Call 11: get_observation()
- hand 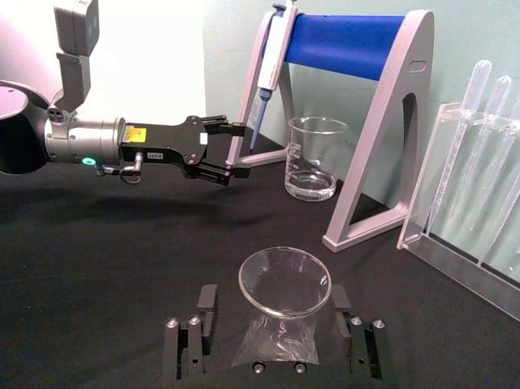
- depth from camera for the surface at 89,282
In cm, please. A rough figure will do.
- About 34 centimetres
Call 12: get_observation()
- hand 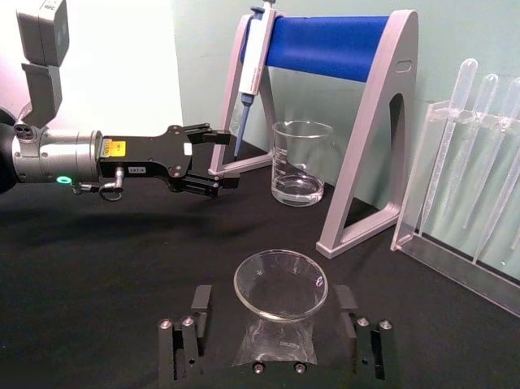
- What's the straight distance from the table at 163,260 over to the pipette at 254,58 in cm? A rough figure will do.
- About 31 centimetres
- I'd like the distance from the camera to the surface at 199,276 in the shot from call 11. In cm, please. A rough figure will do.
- About 35 centimetres
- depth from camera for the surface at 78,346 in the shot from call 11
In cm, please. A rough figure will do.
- About 27 centimetres
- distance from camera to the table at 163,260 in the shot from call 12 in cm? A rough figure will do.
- About 38 centimetres
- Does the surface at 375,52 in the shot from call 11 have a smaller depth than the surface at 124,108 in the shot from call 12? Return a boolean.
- True
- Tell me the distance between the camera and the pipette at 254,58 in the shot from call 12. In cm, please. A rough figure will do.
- About 46 centimetres
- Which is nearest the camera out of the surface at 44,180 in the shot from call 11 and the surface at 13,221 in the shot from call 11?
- The surface at 13,221 in the shot from call 11
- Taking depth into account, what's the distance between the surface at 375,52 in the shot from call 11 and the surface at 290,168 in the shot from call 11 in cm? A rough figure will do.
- About 21 centimetres
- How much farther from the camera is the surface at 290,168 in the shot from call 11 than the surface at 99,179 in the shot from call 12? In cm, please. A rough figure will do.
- 17 centimetres
